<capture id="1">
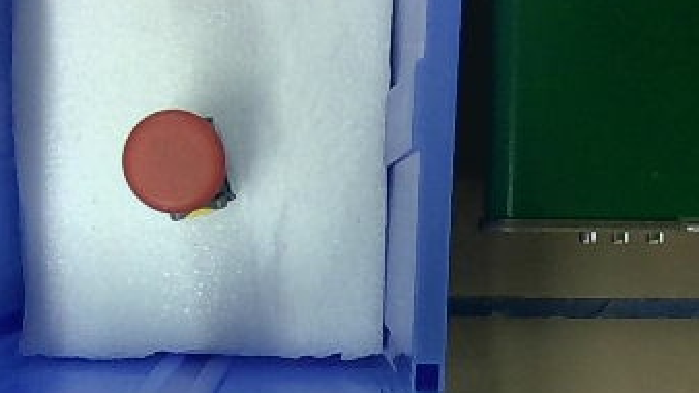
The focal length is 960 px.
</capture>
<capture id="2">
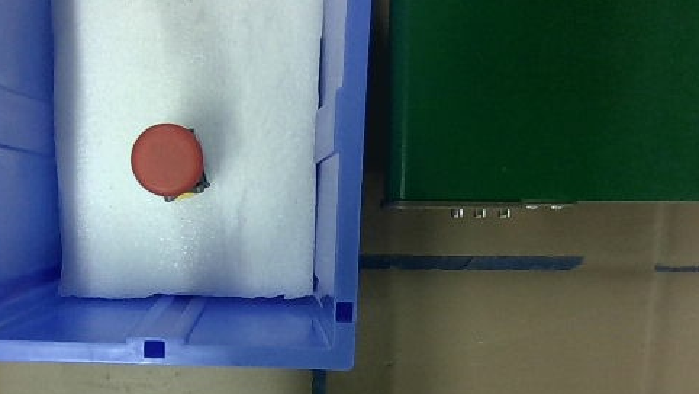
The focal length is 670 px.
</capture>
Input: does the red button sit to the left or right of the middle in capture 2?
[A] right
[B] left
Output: B
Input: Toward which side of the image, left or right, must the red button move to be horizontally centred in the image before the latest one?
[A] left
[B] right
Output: B
